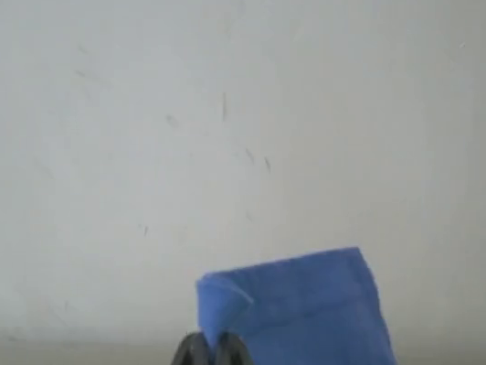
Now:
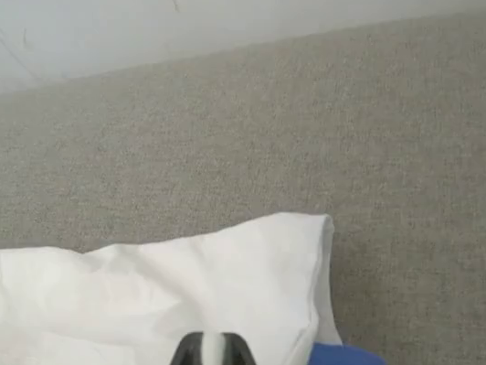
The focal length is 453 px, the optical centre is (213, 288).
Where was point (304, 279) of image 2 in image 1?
out of view
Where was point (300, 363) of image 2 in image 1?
out of view
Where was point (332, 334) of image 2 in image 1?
out of view
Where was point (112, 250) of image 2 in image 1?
out of view
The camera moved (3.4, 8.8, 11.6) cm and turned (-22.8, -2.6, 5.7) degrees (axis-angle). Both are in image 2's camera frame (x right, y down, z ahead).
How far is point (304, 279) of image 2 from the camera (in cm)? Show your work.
Match in image 1: out of view, so can't triangulate
Depth ≈ 19.2 cm
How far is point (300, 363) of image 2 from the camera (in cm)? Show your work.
Match in image 1: out of view, so can't triangulate
Depth ≈ 16.5 cm
